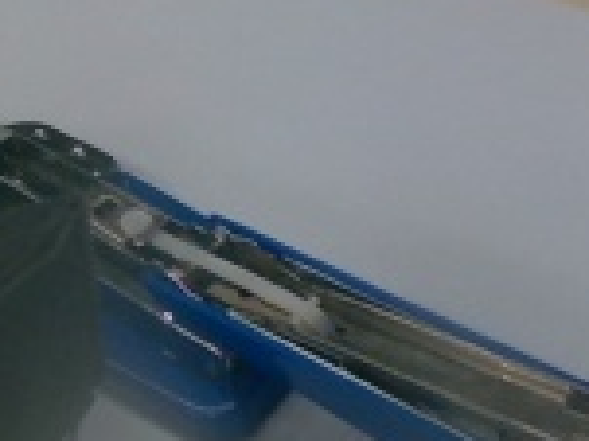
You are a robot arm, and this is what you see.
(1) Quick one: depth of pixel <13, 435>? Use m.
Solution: 0.076
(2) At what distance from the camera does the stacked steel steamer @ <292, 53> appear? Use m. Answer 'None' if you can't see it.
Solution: None
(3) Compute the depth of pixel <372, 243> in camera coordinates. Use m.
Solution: 0.241
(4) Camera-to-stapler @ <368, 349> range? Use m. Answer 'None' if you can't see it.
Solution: 0.172
